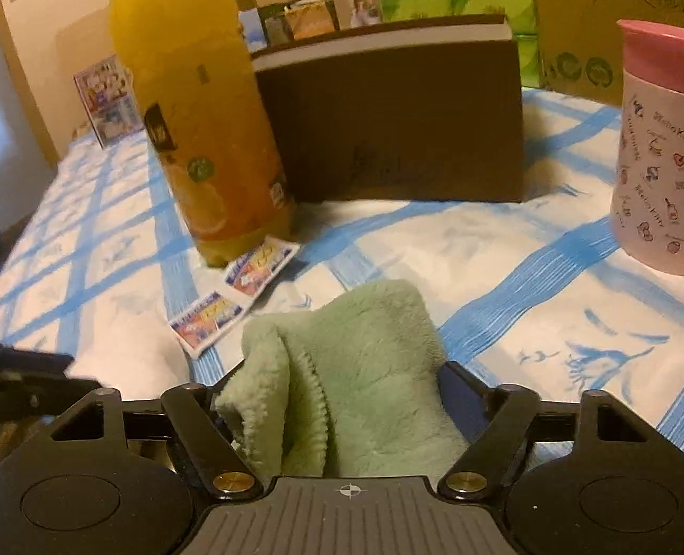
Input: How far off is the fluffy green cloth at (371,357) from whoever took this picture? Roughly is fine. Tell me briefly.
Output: Close to 5in.
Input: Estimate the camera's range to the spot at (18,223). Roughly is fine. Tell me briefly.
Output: 90in or so.
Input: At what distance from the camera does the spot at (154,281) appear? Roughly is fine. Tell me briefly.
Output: Estimated at 12in.
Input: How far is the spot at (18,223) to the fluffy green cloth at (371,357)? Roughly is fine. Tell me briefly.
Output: Looks like 131in.
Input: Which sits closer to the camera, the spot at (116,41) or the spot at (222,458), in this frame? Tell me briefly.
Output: The spot at (222,458) is nearer.
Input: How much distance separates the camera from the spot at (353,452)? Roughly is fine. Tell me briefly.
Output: About 5in.
